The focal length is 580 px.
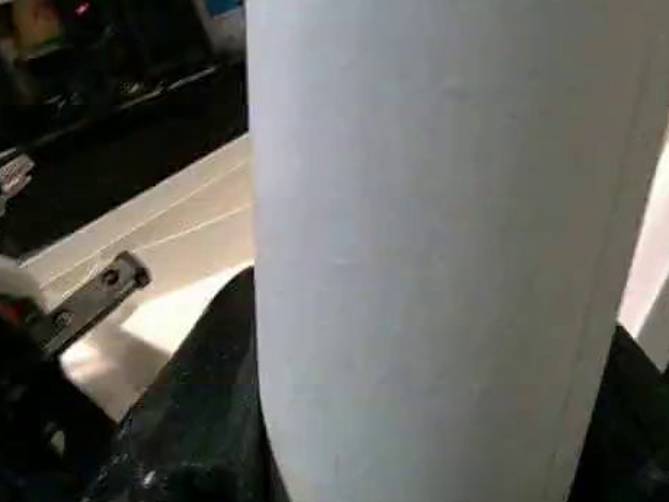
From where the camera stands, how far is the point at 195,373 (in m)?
0.070

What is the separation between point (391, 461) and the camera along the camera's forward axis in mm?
61

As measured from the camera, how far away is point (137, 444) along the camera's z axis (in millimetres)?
62

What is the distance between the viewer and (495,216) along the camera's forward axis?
50mm

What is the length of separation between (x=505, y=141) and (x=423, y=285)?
0.015 m

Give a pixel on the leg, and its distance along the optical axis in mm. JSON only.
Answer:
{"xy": [470, 217], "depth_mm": 50}

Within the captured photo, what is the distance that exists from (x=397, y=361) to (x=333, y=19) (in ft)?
0.105

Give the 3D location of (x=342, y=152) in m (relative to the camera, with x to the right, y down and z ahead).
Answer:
(0.001, -0.009, 0.050)

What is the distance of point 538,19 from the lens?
43 mm

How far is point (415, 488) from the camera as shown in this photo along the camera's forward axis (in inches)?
2.43

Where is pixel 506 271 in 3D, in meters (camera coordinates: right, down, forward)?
(0.016, 0.002, 0.052)

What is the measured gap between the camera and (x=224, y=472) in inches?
2.36

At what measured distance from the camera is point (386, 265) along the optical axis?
0.172 feet
